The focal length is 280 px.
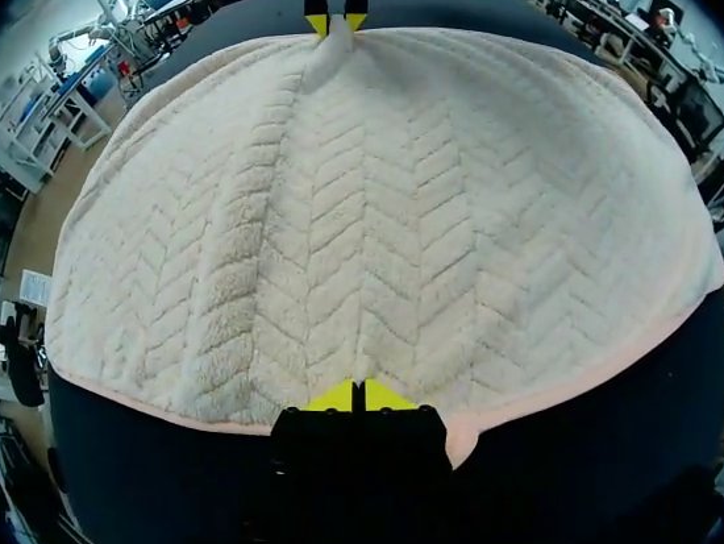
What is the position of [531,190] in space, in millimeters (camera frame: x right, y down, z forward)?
(95, -46, 131)

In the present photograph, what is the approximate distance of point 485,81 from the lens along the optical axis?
166mm

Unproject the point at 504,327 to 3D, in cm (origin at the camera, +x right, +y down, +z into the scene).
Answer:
(6.3, 2.4, 11.0)

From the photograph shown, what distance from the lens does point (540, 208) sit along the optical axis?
12.7cm

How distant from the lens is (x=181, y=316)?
0.117 meters

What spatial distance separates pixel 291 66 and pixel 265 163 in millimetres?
110

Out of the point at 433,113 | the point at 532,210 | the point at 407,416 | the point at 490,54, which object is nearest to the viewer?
the point at 407,416

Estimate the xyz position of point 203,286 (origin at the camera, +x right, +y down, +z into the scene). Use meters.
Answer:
(-0.077, 0.007, 0.121)

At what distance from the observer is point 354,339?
11.2cm

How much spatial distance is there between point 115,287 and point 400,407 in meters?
0.178

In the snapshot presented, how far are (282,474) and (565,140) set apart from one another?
0.791 ft

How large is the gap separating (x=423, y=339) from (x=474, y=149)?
110mm

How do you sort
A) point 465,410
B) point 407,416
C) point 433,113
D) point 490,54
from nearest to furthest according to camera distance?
1. point 407,416
2. point 465,410
3. point 433,113
4. point 490,54

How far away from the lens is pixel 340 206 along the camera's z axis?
13.2cm

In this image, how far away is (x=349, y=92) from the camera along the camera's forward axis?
15.9 cm

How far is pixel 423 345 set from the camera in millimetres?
110

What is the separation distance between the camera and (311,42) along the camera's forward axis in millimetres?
187

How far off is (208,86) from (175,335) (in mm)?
211

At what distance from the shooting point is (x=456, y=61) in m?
0.176

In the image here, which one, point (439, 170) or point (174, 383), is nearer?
point (174, 383)

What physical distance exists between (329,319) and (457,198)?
0.085 metres

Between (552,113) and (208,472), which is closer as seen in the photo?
(208,472)

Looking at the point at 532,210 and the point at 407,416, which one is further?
the point at 532,210
